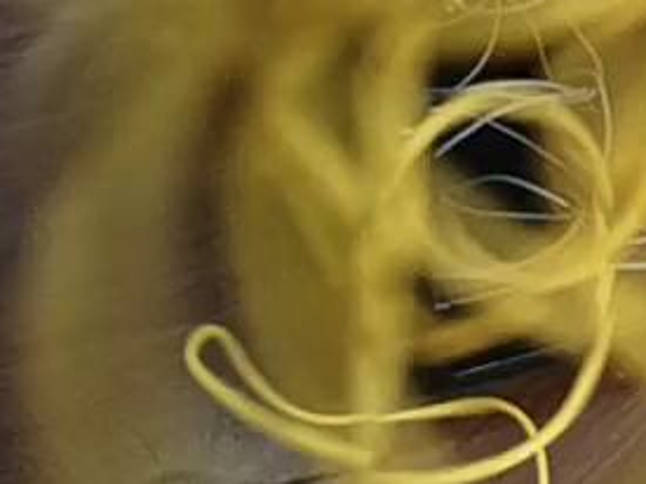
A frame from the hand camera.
How far off is the spot at pixel (369,468) from whoever took this picture? A rough figure will do. Answer in a sentence.
Answer:
It's roughly 19cm from the lens.
Is the spot at pixel (102,172) less than 54cm out from the lens? Yes or no?
Answer:
Yes
Give me the range from the camera to the spot at pixel (144,167). A rough figure will do. Tell me briefly.
Answer:
23cm, roughly.
I need to know: is the spot at pixel (184,372) nearer the camera than the spot at pixel (92,90) is? Yes or no?
Answer:
Yes
Distance of the spot at pixel (27,257) from the lens? A rough figure will do. Tell me briefly.
Answer:
Around 20cm.
camera to the spot at pixel (414,320) distance pls
A rough figure will do. Tell me briefly.
Answer:
Maybe 20cm.
In the actual world, the spot at pixel (369,468) is how far from the spot at pixel (102,172)? A rough figure will do. Answer in a sentence.
Answer:
My estimate is 11cm.
